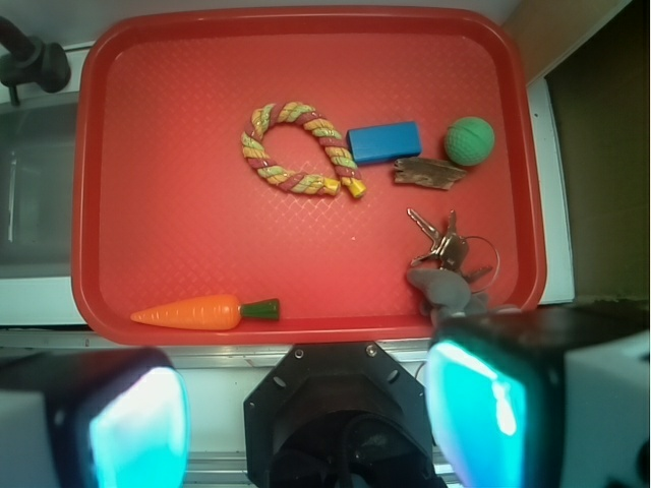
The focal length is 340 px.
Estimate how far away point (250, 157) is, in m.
0.288
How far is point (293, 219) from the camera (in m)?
0.291
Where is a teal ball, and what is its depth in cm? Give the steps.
Pixel: (468, 140)
Edges: (469, 117), (469, 166)
Apparent size = 166 - 117 = 49 px
True size ~ 4.1 cm
Depth = focal length * true size / apparent size = 340 * 4.1 / 49 = 28.4 cm
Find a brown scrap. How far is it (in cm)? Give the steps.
Pixel: (427, 173)
Edges: (393, 168), (462, 178)
Apparent size = sqrt((462 - 393)**2 + (178 - 168)**2) = 70 px
True size ~ 6.2 cm
Depth = focal length * true size / apparent size = 340 * 6.2 / 70 = 30.1 cm
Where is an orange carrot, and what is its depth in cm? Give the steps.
Pixel: (204, 312)
Edges: (204, 297), (204, 329)
Apparent size = 329 - 297 = 32 px
True size ~ 2.6 cm
Depth = focal length * true size / apparent size = 340 * 2.6 / 32 = 27.6 cm
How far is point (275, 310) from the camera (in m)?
0.273
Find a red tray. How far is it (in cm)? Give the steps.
Pixel: (174, 225)
Edges: (74, 183), (534, 168)
Apparent size = sqrt((534 - 74)**2 + (183 - 168)**2) = 460 px
True size ~ 40.0 cm
Depth = focal length * true size / apparent size = 340 * 40.0 / 460 = 29.6 cm
